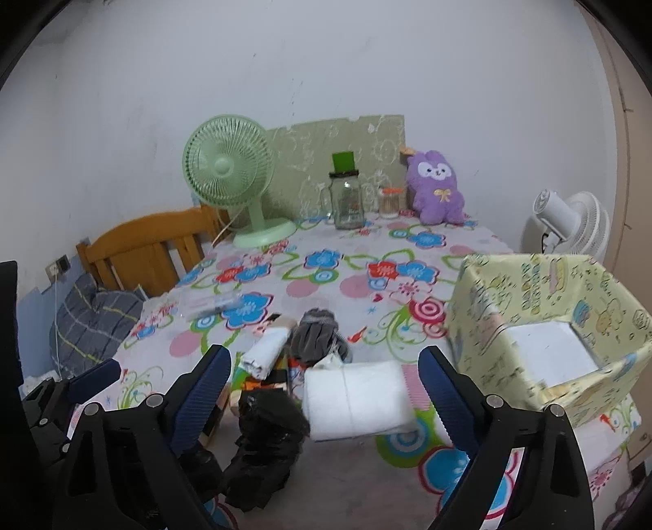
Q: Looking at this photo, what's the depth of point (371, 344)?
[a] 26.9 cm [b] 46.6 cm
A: a
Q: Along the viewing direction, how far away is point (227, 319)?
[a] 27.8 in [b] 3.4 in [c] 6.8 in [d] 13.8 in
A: d
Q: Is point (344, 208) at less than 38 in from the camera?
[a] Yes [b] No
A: a
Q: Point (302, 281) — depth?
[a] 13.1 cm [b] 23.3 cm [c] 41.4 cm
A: c
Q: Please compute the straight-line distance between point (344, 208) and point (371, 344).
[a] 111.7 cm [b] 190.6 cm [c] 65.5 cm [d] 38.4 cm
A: d
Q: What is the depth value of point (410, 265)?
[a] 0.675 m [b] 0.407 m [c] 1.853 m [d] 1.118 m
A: b
